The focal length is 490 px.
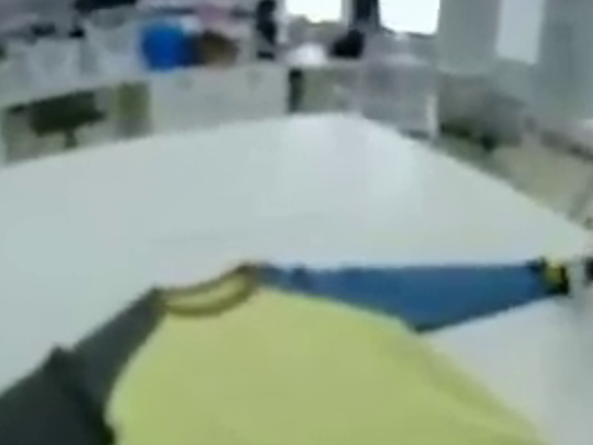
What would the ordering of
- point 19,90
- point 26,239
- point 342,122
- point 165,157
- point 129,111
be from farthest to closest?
point 129,111 > point 19,90 > point 342,122 > point 165,157 > point 26,239

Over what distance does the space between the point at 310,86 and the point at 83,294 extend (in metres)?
3.005

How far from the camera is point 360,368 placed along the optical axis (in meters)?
0.465

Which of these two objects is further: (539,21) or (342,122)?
(539,21)

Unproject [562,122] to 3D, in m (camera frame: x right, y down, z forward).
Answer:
(2.780, -1.182, 4.575)

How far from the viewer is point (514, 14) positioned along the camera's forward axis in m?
3.888

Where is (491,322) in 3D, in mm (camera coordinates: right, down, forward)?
(238, 112, 551)

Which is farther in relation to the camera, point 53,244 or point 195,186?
point 195,186

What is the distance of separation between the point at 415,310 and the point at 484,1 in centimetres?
431.2

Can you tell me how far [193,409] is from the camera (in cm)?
39.8

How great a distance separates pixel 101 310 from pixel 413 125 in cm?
235.0

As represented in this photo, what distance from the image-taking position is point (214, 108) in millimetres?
2596

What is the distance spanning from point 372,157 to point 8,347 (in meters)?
0.858

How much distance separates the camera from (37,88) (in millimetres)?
2184

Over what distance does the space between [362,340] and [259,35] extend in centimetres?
290.2

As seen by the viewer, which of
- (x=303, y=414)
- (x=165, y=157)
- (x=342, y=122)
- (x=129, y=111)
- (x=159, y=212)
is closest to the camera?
(x=303, y=414)

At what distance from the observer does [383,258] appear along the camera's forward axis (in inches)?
26.78

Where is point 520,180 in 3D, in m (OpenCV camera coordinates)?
(1.577, -0.359, 3.207)

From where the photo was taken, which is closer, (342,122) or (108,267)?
(108,267)

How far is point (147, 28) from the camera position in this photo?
2.448 m

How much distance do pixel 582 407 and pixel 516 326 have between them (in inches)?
5.61

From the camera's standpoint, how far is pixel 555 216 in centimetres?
88.4

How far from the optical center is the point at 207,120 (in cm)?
260.1
